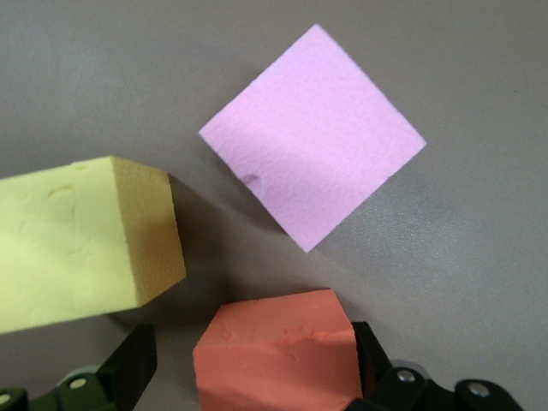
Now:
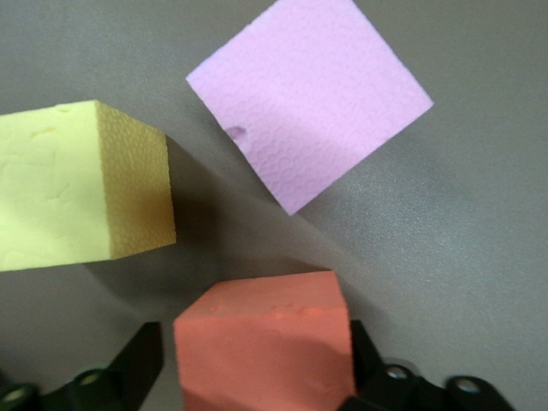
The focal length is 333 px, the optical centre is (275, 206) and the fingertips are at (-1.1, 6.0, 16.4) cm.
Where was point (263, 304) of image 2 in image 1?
[274, 328]
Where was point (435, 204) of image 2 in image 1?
[426, 220]
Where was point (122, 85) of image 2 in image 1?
[121, 127]
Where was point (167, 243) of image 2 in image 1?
[179, 279]
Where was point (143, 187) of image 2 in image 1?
[155, 229]
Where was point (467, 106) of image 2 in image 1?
[448, 129]
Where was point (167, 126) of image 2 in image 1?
[168, 164]
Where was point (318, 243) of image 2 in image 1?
[322, 265]
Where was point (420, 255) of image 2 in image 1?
[417, 268]
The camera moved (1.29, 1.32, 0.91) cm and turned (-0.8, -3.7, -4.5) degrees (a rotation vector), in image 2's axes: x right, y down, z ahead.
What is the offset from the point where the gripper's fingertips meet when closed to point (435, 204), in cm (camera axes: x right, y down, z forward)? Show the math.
Same point in image 1: (426, 220)
Lens distortion: small
With the camera's turn undone = (426, 220) rotated by (0.8, 3.7, 4.5) degrees = (451, 229)
Disparity in y = 229 - 204 = 25 px
Pixels from centre = 229 - 206 = 23 px
Depth = (focal length * move down - pixels from centre * move ahead) / disparity = (333 * 1.32 - 23 * 0.91) / 25 = (439.56 - 20.93) / 25 = 418.63 / 25 = 16.7 cm
Right of the camera = (x - centre x) * depth / focal length = (435 - 275) * 16.7 / 333 = 8.0 cm
Down from the camera = (y - centre y) * depth / focal length = (204 - 206) * 16.7 / 333 = -0.1 cm
Offset = (right, down, depth) - fingertips = (8.0, -0.1, 16.7) - (-1.1, 6.0, 16.4) = (9.1, -6.1, 0.3) cm
Is that point where the fingertips would close? no
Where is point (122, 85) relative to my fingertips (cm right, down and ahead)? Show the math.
Same point in image 1: (121, 127)
Lens distortion: small
With the camera's turn undone = (121, 127) rotated by (0.8, 3.7, 4.5) degrees = (152, 113)
Disparity in x = 152 - 122 = 30 px
Pixels from centre = 152 - 275 = -123 px
Depth = (focal length * move right - pixels from centre * move ahead) / disparity = (333 * 1.29 - (-123) * 0.91) / 30 = (429.57 - (-111.93)) / 30 = 541.5 / 30 = 18.1 cm
Right of the camera = (x - centre x) * depth / focal length = (122 - 275) * 18.1 / 333 = -8.3 cm
Down from the camera = (y - centre y) * depth / focal length = (85 - 206) * 18.1 / 333 = -6.6 cm
Offset = (right, down, depth) - fingertips = (-8.3, -6.6, 18.1) - (-1.1, 6.0, 16.4) = (-7.2, -12.6, 1.7) cm
Is that point where the fingertips would close? no
